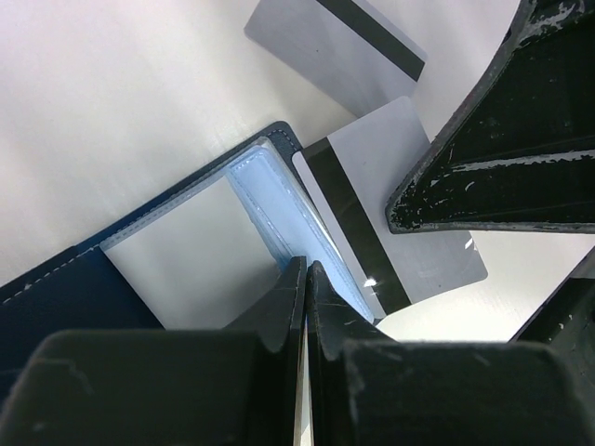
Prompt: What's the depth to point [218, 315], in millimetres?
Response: 140 millimetres

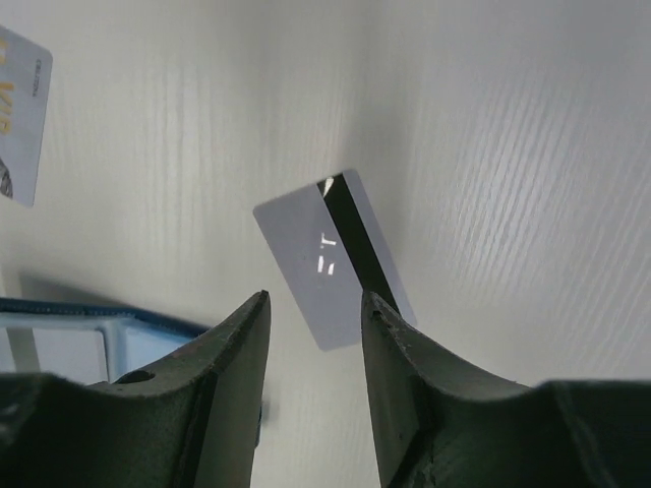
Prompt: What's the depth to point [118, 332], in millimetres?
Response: 224 millimetres

